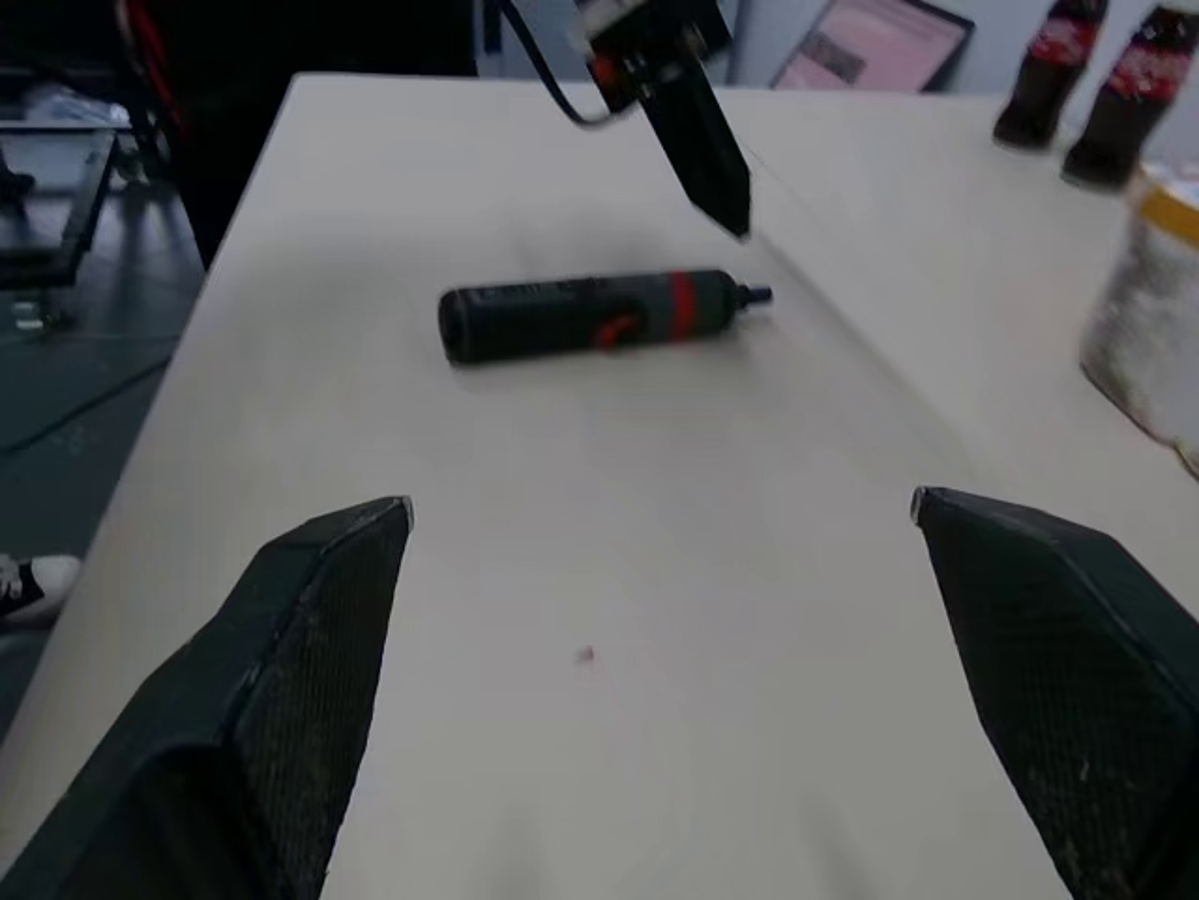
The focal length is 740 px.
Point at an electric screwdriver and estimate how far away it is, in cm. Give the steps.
Position in the image: (589, 314)
Edge pixels: (601, 277), (609, 348)
Size in the image = √((609 - 601)² + (348 - 277)²) = 71 px
Physical size ≈ 3.4 cm
Distance from the camera = focal length × physical size / size in the image = 740 × 3.4 / 71 = 35.4 cm
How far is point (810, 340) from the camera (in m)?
0.396
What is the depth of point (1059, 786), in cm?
7.2
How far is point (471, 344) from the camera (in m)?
0.339
